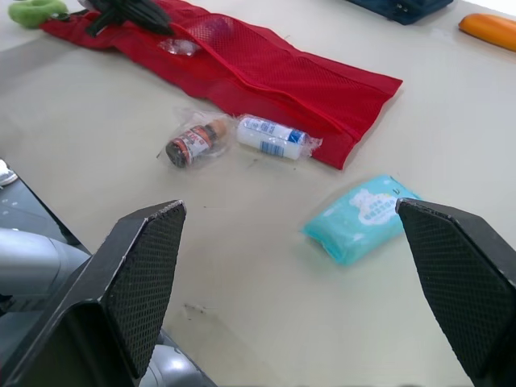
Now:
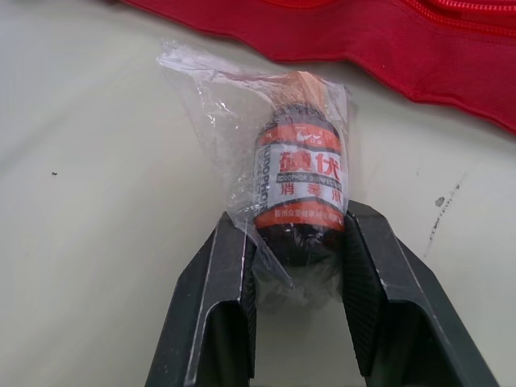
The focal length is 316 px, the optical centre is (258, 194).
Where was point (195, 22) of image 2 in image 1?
[189, 88]
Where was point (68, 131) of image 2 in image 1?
[130, 117]
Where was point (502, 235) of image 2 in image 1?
[267, 166]
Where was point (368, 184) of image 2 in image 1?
[229, 146]
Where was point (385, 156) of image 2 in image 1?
[240, 140]
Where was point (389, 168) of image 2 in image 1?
[239, 143]
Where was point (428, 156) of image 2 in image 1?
[255, 142]
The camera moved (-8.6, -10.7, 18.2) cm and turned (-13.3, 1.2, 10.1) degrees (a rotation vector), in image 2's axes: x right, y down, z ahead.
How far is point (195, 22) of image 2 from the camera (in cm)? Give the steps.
In image 1: (189, 88)
Lens distortion: small
Corrected for the turn = (189, 88) rotated by (13.3, -1.2, -10.1) degrees = (147, 14)
Parallax in x = 147 − 195 = -48 px
Pixels from centre = 147 − 258 = -111 px
Depth = (focal length × move right − pixels from centre × move ahead) ÷ parallax = (316 × (-8.6) − (-111) × 18.2) ÷ (-48) = (-2717.6 − (-2020.2)) ÷ (-48) = -697.4 ÷ (-48) = 14.5 cm
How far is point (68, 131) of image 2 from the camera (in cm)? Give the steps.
In image 1: (130, 117)
Lens distortion: small
Corrected for the turn = (130, 117) rotated by (13.3, -1.2, -10.1) degrees = (92, 60)
Parallax in y = 60 − 131 = -71 px
Pixels from centre = 60 − 194 = -134 px
Depth = (focal length × move down − pixels from centre × move ahead) ÷ parallax = (316 × (-10.7) − (-134) × 18.2) ÷ (-71) = (-3381.2 − (-2438.8)) ÷ (-71) = -942.4 ÷ (-71) = 13.3 cm
